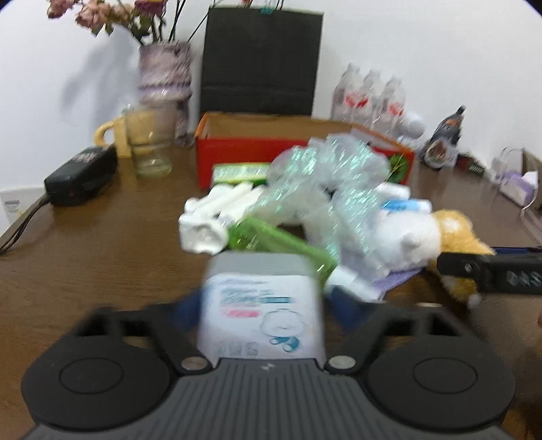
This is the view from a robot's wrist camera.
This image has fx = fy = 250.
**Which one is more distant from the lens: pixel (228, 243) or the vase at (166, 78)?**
the vase at (166, 78)

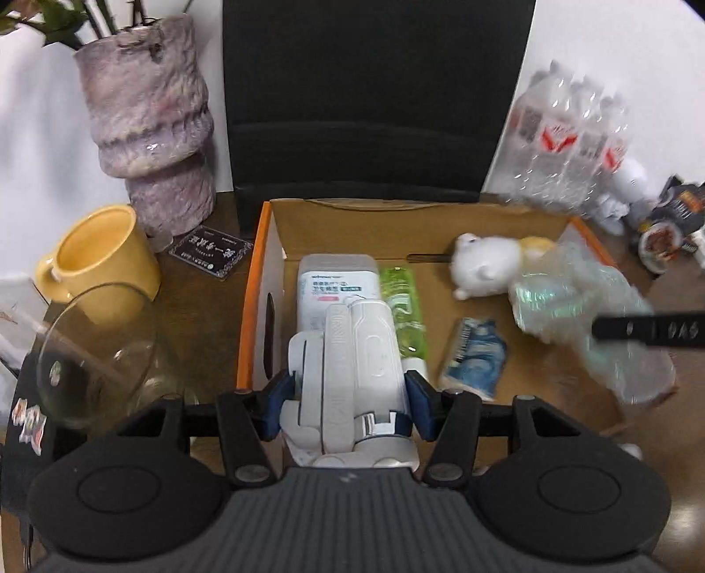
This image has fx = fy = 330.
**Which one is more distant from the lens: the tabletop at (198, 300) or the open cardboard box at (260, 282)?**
the tabletop

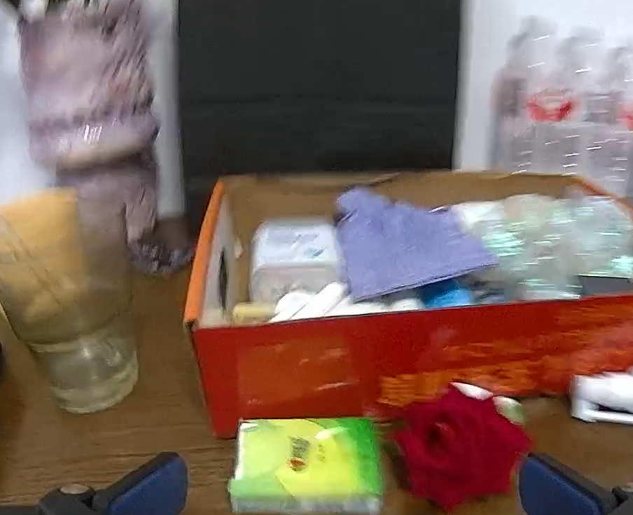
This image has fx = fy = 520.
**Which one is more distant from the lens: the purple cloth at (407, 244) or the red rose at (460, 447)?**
the purple cloth

